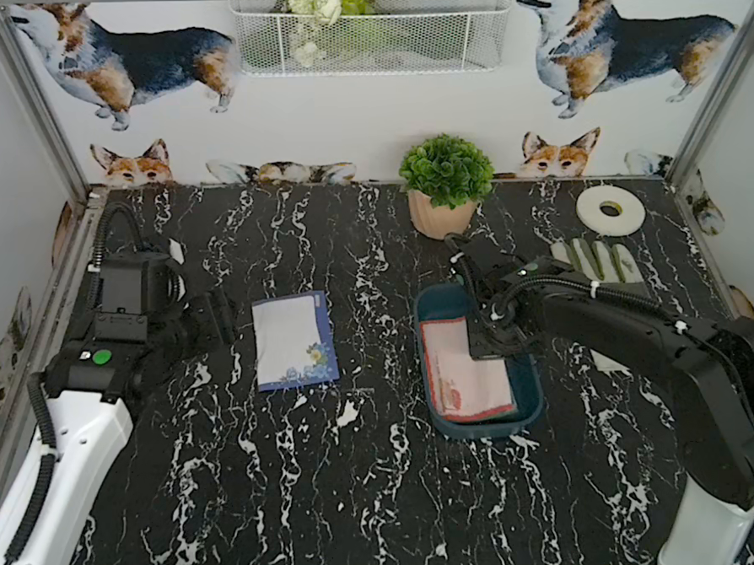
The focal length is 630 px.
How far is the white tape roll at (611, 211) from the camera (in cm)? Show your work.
Endpoints: (576, 211), (646, 211)
True size ≈ 12.8 cm
Size in pixels = 646 - 576 = 70 px
Depth = focal length × true size / size in pixels = 630 × 12.8 / 70 = 115.2 cm
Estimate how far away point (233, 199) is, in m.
1.221
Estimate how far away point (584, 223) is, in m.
1.170
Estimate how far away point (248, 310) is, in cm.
105.6
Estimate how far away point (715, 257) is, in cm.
118.6
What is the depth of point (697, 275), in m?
1.100
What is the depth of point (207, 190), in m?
1.246
